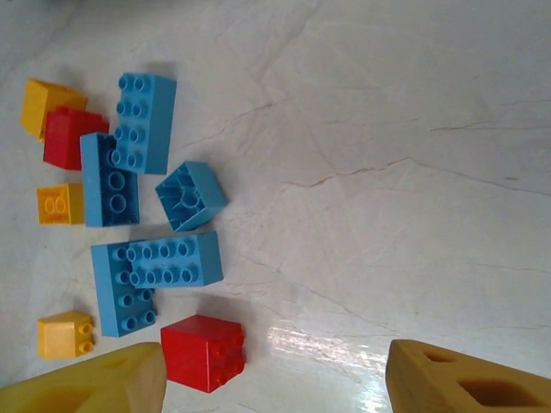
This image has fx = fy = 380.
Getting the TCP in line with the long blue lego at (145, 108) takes 8.1 centimeters to the left and 3.3 centimeters up.
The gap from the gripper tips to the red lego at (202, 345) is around 12.8 centimeters.
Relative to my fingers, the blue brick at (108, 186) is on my left.
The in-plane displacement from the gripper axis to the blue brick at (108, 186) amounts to 11.3 centimeters to the left and 2.1 centimeters down.
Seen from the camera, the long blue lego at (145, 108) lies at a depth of 23.6 centimeters.
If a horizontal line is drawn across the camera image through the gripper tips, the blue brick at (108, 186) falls above it.
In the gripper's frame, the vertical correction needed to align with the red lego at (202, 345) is 8.3 centimeters down.
